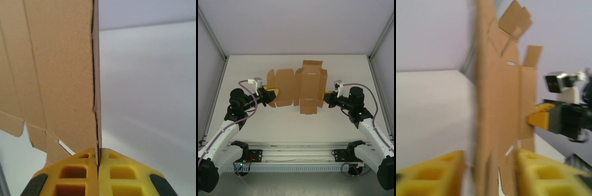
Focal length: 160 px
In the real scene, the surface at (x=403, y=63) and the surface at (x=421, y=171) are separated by 64.0 cm, point to point.
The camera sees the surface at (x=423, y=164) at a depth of 7.3 cm.
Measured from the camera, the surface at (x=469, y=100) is 70.1 cm away.
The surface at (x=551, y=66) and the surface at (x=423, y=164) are 73.2 cm apart.
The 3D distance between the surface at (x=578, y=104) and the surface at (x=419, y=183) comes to 34.0 cm.
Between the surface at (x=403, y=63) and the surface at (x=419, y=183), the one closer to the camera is the surface at (x=419, y=183).
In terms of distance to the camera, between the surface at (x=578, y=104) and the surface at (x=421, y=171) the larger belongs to the surface at (x=578, y=104).
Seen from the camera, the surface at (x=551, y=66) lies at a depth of 72.4 cm.
